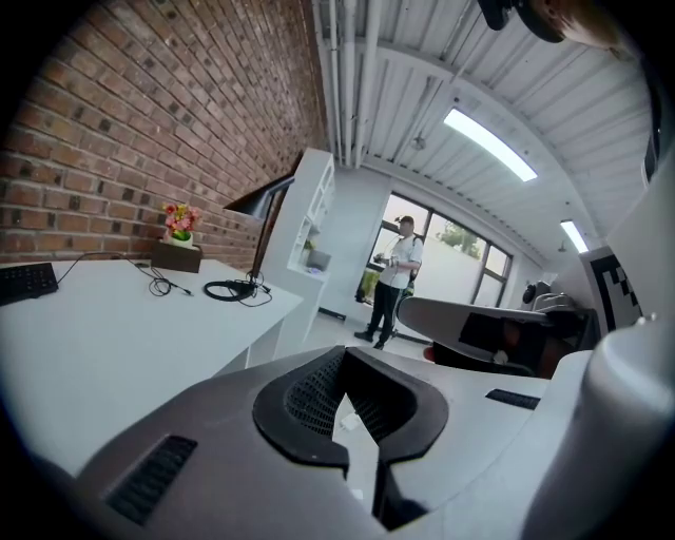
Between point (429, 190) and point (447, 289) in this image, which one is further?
point (447, 289)

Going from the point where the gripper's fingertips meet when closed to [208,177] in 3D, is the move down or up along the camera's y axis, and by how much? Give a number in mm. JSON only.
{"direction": "up", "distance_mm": 501}

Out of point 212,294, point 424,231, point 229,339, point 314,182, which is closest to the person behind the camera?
point 229,339

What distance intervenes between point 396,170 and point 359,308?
8.058 ft

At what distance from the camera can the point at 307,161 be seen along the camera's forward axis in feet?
4.245

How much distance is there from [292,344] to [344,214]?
2.010m

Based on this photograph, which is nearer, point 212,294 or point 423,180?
point 212,294

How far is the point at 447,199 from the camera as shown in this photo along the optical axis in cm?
246.3

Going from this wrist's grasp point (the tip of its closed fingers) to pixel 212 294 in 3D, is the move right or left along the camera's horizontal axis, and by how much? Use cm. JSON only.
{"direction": "left", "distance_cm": 42.5}

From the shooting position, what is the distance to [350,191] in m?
2.479

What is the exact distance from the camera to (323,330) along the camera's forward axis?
79.04 inches

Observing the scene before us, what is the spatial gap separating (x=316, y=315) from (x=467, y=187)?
10.968ft

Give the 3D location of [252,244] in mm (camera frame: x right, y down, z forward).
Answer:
(-754, -211, 1208)

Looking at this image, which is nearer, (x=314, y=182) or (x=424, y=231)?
(x=314, y=182)

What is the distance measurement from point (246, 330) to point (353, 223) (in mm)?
2380

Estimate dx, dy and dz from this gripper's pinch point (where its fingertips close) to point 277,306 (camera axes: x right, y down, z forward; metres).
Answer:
(-0.265, 0.091, 0.479)

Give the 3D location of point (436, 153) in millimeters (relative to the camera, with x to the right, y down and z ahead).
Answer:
(1324, -1667, 1792)

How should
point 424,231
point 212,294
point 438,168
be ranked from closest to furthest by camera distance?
point 212,294
point 438,168
point 424,231

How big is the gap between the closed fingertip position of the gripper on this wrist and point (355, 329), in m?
2.466

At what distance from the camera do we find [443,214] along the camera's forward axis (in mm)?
2817

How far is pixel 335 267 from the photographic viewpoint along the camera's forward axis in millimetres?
2554

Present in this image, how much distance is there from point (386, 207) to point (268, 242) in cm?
218.6

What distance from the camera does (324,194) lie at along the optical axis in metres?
1.592

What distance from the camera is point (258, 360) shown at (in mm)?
766

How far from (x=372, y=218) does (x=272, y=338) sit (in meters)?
2.307

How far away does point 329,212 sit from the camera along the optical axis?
2483mm

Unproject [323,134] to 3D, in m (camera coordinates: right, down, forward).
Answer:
(-0.245, -1.635, 1.576)
